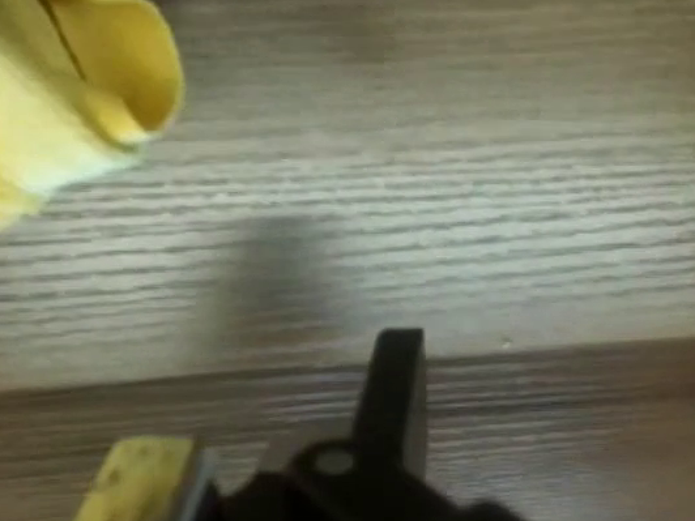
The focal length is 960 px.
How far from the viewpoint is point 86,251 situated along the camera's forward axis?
0.192 metres

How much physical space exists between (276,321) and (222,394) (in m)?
0.027

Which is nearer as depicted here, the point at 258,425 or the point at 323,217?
the point at 323,217

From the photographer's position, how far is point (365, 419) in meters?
0.128

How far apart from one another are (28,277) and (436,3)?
9.6 centimetres

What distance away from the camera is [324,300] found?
0.202 m

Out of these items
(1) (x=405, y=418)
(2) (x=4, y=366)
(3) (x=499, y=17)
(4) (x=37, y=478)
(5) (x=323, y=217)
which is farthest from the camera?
(4) (x=37, y=478)

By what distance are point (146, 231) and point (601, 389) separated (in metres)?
0.112

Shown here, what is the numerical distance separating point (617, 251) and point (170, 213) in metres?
0.089

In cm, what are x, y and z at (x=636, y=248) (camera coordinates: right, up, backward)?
(6.1, 0.2, -19.7)

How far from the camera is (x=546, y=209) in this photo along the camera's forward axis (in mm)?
188

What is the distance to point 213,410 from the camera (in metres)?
0.226

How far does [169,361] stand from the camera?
0.700 ft

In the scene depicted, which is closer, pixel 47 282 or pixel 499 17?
pixel 499 17

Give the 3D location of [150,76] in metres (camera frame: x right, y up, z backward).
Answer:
(-0.029, 0.028, -0.152)

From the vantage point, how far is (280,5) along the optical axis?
157 millimetres

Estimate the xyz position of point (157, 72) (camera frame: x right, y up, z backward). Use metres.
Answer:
(-0.028, 0.028, -0.152)

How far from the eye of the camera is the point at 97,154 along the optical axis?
14.5cm

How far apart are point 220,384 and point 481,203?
0.241 feet

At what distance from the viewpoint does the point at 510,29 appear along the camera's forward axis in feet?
0.523

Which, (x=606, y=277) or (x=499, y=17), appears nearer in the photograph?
(x=499, y=17)

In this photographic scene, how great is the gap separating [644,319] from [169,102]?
0.117 metres

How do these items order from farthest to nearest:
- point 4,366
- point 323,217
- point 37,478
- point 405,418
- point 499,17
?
point 37,478 > point 4,366 > point 323,217 > point 499,17 > point 405,418
